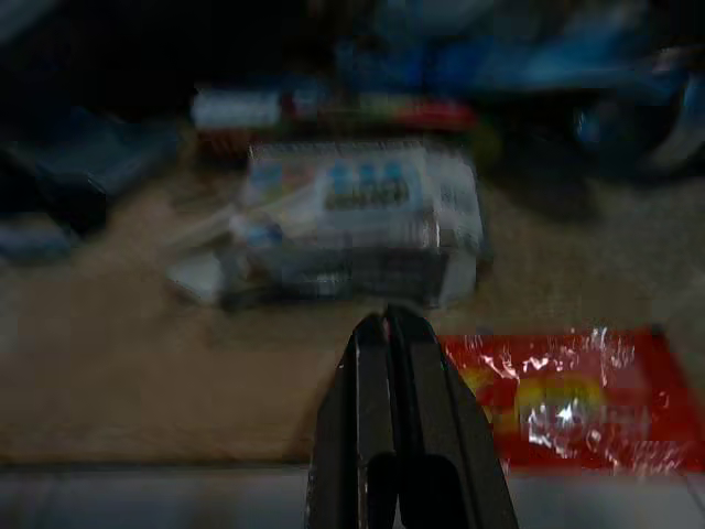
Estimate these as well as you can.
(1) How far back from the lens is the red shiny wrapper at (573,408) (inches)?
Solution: 4.3 inches, roughly.
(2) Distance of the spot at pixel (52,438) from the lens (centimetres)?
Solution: Close to 12.2 centimetres.
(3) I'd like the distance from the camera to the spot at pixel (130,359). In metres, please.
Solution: It's about 0.138 metres away.
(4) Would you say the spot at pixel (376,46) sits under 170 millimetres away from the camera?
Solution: No.
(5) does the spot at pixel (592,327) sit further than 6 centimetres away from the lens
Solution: Yes.
